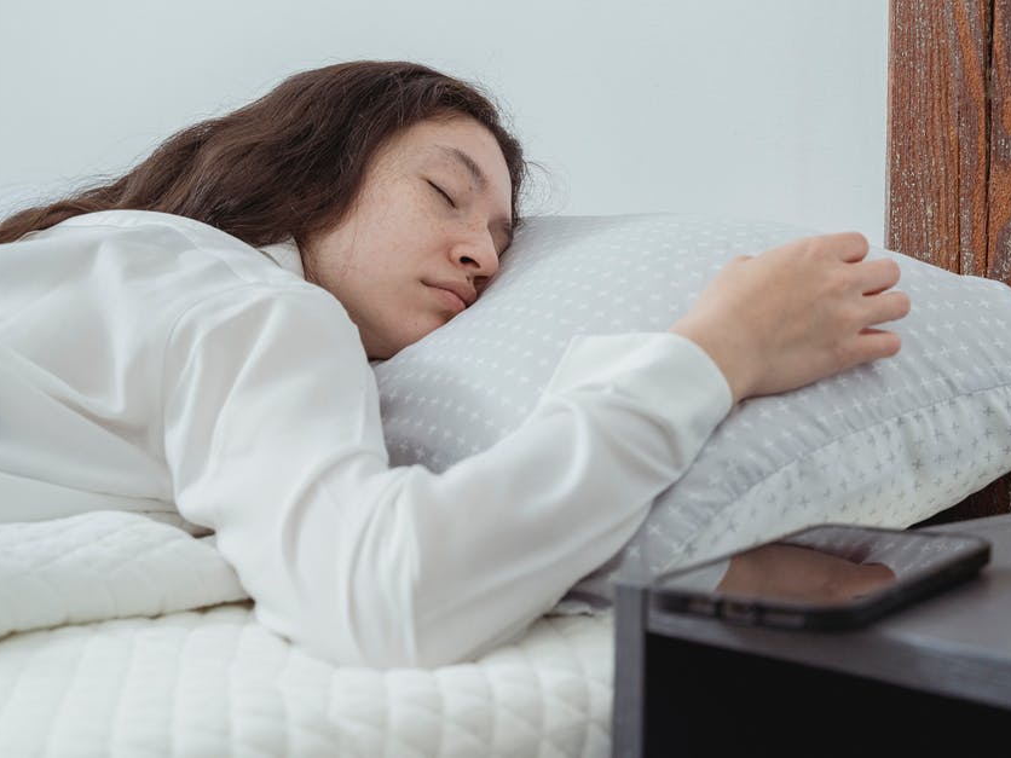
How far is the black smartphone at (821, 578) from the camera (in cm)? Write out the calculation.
Opposite edges: (654, 580), (973, 580)
Real size parallel to the image plane ≈ 16.6 cm
Size in the image = 973 − 654 = 319 px
Focal length ≈ 1260 px
Distance from the camera = focal length × real size / size in the image = 1260 × 16.6 / 319 = 65.6 cm
